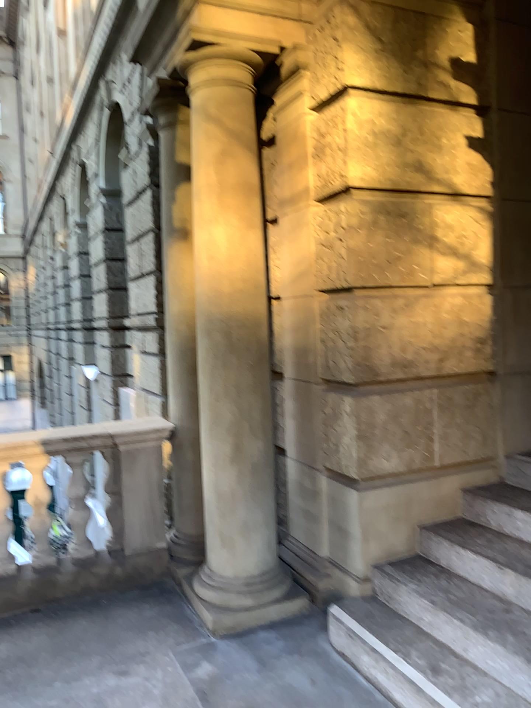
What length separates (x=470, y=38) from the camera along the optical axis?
3.34 m

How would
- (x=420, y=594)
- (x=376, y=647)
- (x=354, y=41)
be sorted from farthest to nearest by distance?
(x=354, y=41) > (x=420, y=594) > (x=376, y=647)

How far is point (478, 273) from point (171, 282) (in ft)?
6.26

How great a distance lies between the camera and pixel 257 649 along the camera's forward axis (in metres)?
2.89

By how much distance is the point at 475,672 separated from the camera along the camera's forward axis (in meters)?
2.41

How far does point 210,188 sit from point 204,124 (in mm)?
342

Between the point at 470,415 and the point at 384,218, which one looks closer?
the point at 384,218

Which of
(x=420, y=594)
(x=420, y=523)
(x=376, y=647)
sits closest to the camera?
(x=376, y=647)

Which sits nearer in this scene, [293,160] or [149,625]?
[149,625]

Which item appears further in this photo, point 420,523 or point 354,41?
point 420,523

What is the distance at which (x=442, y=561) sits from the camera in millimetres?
2980

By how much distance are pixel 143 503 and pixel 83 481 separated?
0.40 metres

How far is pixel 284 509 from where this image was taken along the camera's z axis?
3.69 metres

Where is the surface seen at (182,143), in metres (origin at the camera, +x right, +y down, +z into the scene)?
(-0.52, -1.28, 3.71)

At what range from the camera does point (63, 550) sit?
11.7 feet

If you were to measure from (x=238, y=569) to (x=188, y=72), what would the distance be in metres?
2.73

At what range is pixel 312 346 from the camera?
132 inches

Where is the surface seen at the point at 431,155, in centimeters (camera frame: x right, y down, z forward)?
(93, -106, 326)

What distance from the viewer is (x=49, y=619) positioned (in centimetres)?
326

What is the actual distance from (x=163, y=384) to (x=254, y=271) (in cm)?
108

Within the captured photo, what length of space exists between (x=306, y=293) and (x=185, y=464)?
4.59ft

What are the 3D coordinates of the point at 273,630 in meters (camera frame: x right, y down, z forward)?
(0.05, 1.49, 3.07)

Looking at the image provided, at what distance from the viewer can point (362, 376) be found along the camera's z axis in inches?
122
